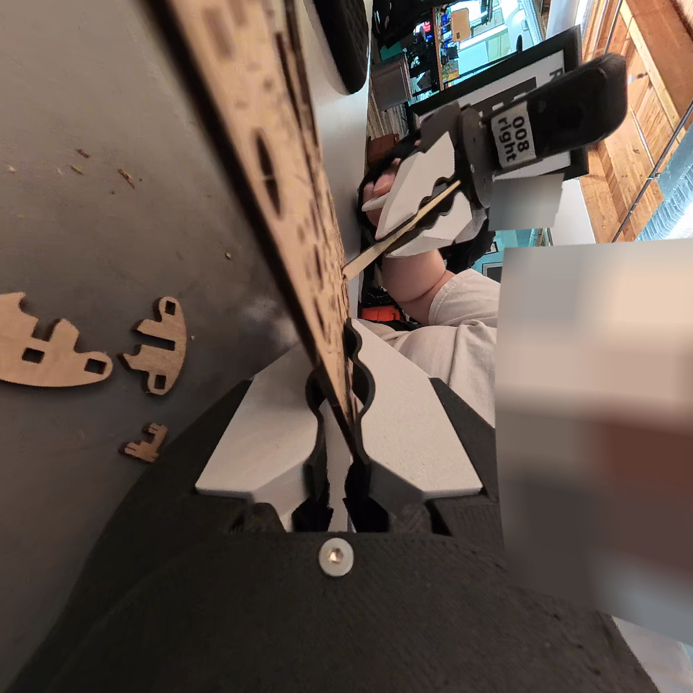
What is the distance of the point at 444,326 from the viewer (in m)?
0.432

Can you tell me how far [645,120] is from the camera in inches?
165.31

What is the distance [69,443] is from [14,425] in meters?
0.011

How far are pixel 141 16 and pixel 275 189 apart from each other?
4.26 inches

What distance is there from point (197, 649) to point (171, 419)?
0.224ft

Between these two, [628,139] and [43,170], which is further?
[628,139]

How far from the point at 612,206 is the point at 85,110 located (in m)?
7.030

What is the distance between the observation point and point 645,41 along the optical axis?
12.103ft

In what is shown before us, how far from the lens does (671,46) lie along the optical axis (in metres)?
3.525

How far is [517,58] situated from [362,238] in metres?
0.600

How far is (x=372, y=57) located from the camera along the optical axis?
3594 millimetres

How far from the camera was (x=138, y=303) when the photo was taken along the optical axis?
8.9cm

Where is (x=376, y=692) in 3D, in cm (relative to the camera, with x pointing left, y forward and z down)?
(-0.4, 3.7, 4.4)

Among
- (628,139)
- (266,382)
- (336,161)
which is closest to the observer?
(266,382)

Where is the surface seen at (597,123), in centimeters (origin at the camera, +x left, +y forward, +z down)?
(-16.1, 19.3, -14.3)

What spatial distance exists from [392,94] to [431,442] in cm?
466.3

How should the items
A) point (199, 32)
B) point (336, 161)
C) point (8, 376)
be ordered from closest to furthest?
1. point (199, 32)
2. point (8, 376)
3. point (336, 161)

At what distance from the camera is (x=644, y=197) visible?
4.100 m

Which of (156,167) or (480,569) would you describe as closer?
(480,569)

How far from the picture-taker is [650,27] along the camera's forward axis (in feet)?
12.265

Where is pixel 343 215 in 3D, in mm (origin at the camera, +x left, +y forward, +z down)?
(2, 261, -115)

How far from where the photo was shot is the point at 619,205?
4.813m

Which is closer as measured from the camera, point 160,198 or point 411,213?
point 160,198
